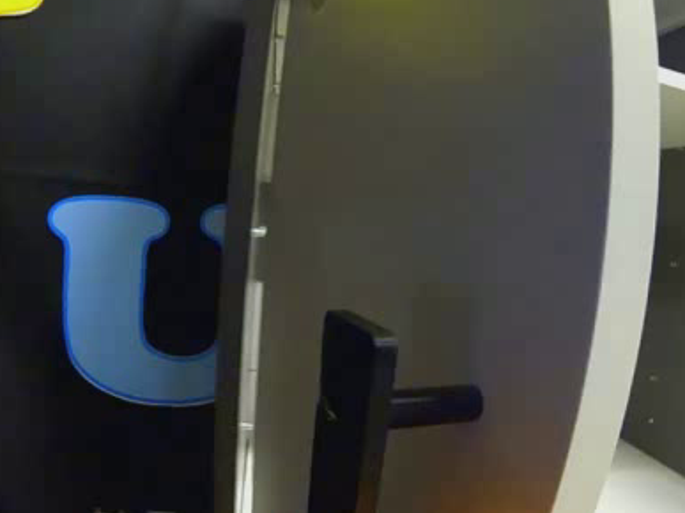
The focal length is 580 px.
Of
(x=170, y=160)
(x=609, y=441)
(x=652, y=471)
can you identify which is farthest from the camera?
(x=170, y=160)

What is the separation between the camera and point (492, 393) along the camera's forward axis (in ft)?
0.34

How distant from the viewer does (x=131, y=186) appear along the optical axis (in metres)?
0.25

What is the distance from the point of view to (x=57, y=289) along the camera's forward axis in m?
0.24

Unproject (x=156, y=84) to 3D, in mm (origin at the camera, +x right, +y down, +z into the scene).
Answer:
(-88, -94, 249)

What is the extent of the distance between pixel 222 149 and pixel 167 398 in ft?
0.47

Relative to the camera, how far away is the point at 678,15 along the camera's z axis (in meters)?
0.20

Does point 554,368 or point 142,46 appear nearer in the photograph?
point 554,368

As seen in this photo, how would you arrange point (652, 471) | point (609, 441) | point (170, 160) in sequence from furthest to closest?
point (170, 160)
point (652, 471)
point (609, 441)

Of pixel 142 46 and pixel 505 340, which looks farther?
pixel 142 46

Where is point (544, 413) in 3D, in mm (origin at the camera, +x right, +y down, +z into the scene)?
(36, 31, 91)

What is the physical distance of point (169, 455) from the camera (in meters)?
0.27

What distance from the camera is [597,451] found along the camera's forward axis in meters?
0.09

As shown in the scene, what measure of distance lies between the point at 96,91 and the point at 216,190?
0.08m

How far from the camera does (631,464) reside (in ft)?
0.71

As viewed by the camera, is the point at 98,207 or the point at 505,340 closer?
the point at 505,340

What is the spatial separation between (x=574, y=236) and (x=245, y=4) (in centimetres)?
23.8

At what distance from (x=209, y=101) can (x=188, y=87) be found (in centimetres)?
1.3

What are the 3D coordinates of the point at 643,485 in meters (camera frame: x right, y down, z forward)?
(0.126, 0.106, 0.193)

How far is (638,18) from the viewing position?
3.11 inches

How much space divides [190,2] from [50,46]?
73 millimetres

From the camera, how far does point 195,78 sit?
25.5 cm
